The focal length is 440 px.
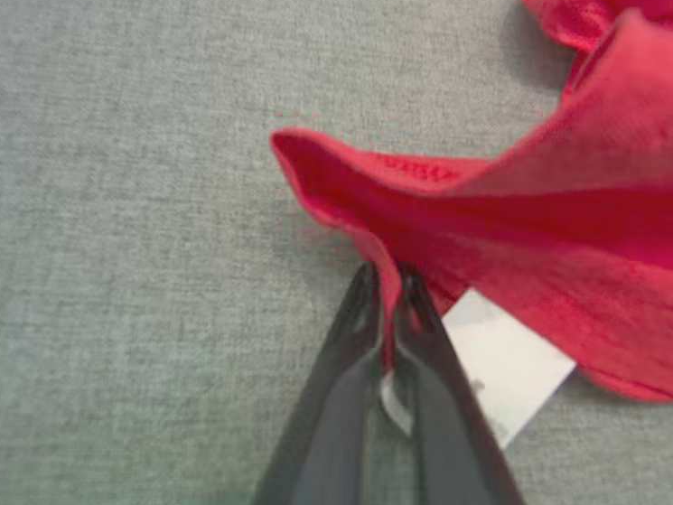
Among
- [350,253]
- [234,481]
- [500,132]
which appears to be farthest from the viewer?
[500,132]

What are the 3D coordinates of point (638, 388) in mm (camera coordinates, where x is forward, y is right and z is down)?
(88, 64, 29)

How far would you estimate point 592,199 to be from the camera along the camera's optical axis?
0.227ft

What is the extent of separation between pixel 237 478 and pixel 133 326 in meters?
0.036

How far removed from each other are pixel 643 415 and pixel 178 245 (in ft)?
0.366

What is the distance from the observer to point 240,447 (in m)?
0.083

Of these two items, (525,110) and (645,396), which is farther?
(525,110)

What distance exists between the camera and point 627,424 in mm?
93

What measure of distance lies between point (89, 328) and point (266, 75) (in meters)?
0.078

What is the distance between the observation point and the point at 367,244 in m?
0.093

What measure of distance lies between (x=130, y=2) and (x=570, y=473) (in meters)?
0.166

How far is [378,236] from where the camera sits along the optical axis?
9.2 cm

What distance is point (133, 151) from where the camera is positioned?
0.348ft

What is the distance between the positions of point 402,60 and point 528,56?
0.046 m

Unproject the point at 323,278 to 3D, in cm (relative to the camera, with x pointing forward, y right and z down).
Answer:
(9.8, -0.2, 0.6)

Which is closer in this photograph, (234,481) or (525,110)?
(234,481)

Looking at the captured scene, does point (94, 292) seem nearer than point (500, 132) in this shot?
Yes

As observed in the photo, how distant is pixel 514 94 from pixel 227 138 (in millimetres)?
88

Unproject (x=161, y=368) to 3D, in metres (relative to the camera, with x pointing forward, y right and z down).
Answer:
(0.087, -0.034, 0.022)

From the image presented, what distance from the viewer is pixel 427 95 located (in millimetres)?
127

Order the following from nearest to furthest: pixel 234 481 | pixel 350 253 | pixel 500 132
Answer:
pixel 234 481 → pixel 350 253 → pixel 500 132

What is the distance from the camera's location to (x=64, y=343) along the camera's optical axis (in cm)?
8.7

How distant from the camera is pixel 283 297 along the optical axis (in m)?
0.095
